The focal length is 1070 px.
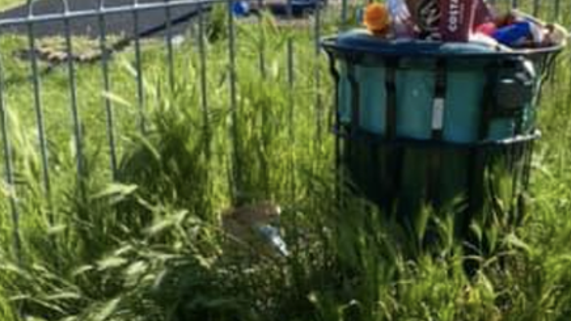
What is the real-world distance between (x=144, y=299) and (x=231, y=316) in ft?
0.84

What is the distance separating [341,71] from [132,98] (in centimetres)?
236

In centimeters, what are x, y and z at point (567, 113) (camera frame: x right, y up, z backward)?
(116, 19, -445)

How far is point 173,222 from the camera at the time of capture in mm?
3220

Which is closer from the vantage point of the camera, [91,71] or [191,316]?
[191,316]

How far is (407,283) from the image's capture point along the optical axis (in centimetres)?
303

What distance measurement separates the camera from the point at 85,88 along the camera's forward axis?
710 cm

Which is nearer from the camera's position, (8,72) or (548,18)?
(548,18)

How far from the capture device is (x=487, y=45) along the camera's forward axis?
306 cm

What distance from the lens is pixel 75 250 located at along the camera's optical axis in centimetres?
343

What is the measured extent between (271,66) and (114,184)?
33.7 inches

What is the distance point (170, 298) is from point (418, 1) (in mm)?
1123

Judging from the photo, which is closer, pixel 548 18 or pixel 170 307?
pixel 170 307

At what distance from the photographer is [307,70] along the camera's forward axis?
4.42m

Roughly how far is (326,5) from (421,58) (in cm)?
523

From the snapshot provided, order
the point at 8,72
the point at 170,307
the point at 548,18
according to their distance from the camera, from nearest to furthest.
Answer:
the point at 170,307 → the point at 548,18 → the point at 8,72

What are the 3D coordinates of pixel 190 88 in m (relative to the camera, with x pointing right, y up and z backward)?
(-0.35, 0.26, -3.88)

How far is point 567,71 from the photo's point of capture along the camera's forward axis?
473 cm

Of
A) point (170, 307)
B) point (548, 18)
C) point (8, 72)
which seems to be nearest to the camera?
point (170, 307)

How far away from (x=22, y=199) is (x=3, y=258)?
0.93ft

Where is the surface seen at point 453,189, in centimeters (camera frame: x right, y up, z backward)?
(49, -9, -317)

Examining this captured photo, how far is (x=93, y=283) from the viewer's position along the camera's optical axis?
3.37 metres

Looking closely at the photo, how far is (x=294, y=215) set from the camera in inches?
128
